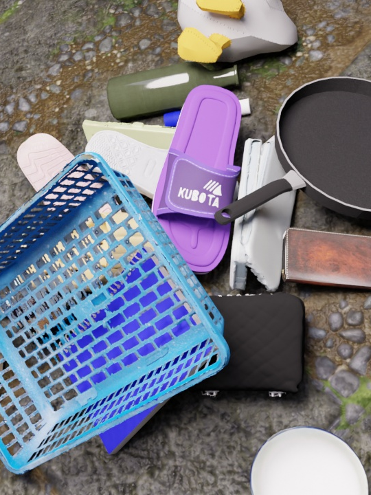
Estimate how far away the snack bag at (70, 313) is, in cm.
89.3
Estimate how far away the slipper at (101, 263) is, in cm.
86.8
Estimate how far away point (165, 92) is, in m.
0.973
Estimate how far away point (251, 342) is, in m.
0.722
